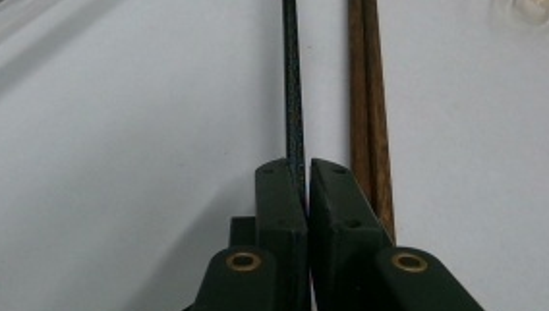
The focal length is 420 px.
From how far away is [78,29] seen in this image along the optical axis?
0.147m

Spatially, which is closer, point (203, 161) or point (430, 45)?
point (203, 161)

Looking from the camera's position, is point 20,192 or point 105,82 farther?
point 105,82

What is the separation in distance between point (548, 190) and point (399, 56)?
0.068 meters

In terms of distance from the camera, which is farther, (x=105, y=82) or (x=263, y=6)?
(x=263, y=6)

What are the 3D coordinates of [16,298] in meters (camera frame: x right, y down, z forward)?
(-0.067, 0.037, 0.105)

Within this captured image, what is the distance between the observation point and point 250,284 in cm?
6.5

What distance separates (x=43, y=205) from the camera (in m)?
0.117

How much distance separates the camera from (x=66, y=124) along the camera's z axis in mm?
130

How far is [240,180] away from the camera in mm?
128

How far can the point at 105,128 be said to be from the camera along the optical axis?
0.428 feet

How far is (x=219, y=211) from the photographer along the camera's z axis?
12.3 cm

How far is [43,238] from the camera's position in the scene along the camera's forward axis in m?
0.113

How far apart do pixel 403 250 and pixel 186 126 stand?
8.3cm

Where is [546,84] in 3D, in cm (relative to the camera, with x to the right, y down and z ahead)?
(10.2, -2.7, 16.1)

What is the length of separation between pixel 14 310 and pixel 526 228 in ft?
0.491

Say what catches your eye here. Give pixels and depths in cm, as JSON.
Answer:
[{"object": "dark chopstick", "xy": [290, 62], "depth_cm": 14.8}, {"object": "brown wooden chopstick", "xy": [366, 82], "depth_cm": 15.0}]

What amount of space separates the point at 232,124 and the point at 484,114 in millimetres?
89
